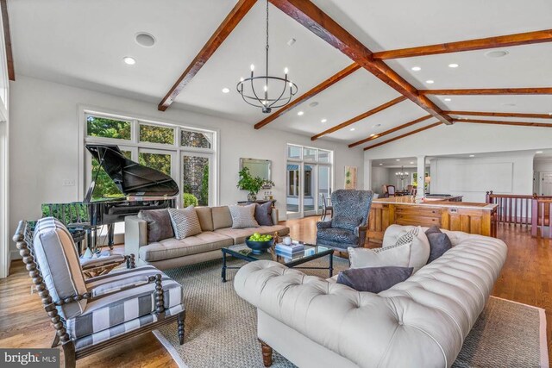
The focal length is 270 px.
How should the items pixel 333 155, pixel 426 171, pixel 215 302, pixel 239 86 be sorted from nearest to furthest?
pixel 215 302 → pixel 239 86 → pixel 333 155 → pixel 426 171

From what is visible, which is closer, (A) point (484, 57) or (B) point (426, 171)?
(A) point (484, 57)

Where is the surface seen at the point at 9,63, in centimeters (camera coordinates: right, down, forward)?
(-390, -176, 392)

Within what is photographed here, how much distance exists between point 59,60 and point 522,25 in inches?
250

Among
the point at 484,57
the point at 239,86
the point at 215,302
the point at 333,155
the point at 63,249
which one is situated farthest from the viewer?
the point at 333,155

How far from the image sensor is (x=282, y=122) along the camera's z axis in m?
7.87

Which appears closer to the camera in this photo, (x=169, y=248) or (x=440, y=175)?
(x=169, y=248)

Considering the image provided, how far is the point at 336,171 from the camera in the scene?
1074cm

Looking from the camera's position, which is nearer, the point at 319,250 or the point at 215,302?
the point at 215,302

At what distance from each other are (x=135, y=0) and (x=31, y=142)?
3.10 meters

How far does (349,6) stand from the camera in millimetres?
3457

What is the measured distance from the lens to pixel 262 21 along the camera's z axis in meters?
3.83

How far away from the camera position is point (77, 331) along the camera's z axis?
1.68 m

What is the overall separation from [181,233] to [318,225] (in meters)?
2.20

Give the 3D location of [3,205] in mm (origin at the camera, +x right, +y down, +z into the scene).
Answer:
(-3468, 274, 3414)

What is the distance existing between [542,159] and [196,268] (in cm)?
1392

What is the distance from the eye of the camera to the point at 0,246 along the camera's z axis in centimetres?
345

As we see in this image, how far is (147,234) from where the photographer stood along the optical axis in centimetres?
358

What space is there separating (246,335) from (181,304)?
1.92 ft

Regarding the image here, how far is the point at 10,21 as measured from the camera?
3.33 m

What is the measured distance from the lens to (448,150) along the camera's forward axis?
978 cm

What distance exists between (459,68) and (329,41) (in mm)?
2670

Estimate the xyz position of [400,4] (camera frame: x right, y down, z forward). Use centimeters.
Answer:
(149, -214, 321)
